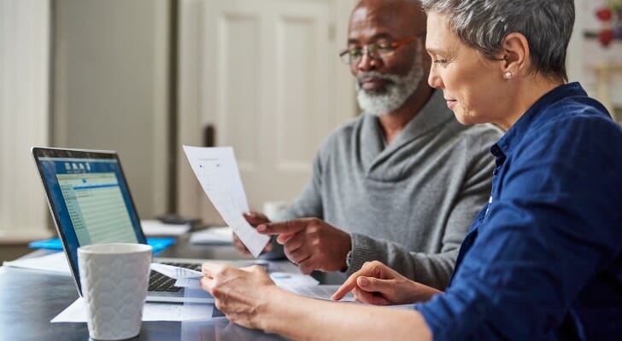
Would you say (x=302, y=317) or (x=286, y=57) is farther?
(x=286, y=57)

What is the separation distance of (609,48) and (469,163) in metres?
2.27

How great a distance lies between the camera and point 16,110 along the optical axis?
2.51 m

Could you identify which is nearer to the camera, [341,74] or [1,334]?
[1,334]

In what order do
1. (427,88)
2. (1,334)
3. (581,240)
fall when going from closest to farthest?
(581,240), (1,334), (427,88)

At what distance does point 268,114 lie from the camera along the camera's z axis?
310cm

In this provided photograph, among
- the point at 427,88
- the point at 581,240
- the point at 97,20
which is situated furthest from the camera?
the point at 97,20

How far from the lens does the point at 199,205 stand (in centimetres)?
306

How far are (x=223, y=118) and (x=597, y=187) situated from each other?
2.58 meters

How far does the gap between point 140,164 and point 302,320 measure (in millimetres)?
2403

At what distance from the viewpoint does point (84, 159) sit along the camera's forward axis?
116 cm

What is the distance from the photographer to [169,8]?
3.07 m

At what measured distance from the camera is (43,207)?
2568mm

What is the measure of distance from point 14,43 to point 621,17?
9.98ft

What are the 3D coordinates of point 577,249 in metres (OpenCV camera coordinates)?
(0.28, 0.08, 0.60)

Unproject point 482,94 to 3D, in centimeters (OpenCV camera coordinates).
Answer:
(24, -11, 82)

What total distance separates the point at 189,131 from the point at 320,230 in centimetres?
203

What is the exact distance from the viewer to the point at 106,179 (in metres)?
1.25

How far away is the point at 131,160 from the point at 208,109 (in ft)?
1.55

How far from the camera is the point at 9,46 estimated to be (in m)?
2.50

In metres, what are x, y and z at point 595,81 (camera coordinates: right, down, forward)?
(1.56, -0.49, 3.20)

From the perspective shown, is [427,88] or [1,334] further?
[427,88]

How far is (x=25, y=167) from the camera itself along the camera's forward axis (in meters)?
2.53
